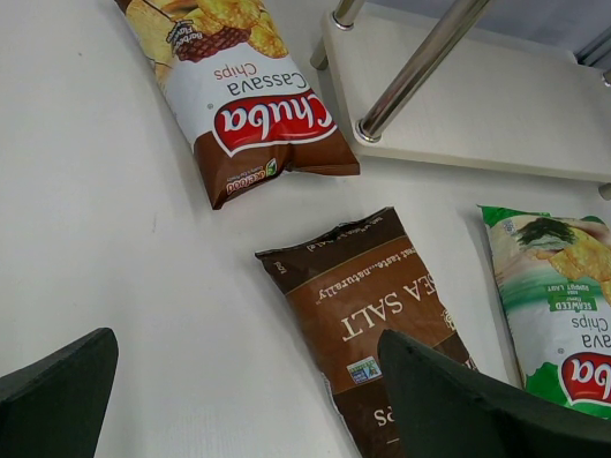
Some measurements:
From the camera's view, does the gripper sit left or right of the metal leg near <399, 91>?

Left.

To place the metal leg near <399, 91> at the bag near <253, 121>, which direction across the image would it travel, left or right?

Left.

